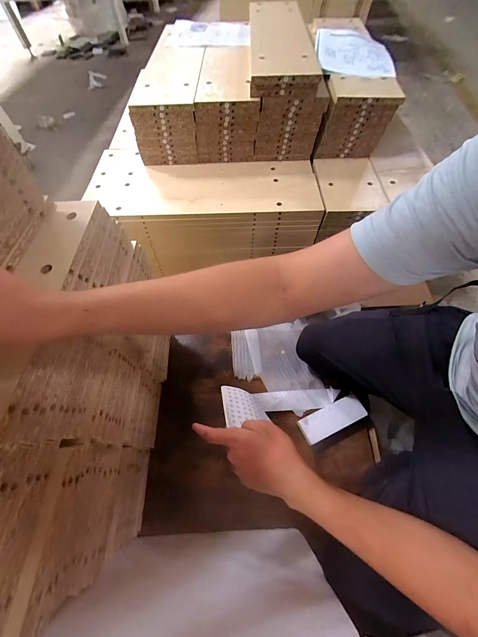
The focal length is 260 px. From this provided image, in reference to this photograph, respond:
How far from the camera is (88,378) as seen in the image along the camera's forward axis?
356 mm

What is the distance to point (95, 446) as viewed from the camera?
36.6 centimetres

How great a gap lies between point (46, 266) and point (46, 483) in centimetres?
24.7

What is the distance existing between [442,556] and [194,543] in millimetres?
397

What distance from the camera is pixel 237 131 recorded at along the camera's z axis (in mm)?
718

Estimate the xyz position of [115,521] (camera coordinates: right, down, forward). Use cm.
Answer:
(-21.7, 35.8, 45.8)

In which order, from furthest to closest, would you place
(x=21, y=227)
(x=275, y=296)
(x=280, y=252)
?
1. (x=280, y=252)
2. (x=21, y=227)
3. (x=275, y=296)

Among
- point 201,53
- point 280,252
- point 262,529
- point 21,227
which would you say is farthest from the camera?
point 201,53

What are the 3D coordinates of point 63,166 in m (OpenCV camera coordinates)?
(-1.036, -0.903, 1.542)

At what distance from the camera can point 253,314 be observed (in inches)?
11.46

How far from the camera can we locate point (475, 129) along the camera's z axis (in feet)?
6.234

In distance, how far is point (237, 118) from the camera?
0.685 meters

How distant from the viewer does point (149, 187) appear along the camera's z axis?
73.8cm

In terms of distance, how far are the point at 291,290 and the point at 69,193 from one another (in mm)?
1944

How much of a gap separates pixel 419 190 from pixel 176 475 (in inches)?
27.71

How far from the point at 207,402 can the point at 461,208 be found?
0.657 metres

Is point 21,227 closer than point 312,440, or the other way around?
point 21,227

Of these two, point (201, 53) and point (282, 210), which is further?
point (201, 53)

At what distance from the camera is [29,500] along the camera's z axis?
0.846 feet

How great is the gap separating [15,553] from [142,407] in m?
0.353

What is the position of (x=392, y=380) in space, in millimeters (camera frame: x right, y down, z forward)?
(337, 136, 571)

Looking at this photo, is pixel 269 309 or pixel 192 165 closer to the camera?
pixel 269 309

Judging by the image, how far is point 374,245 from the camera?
0.762ft
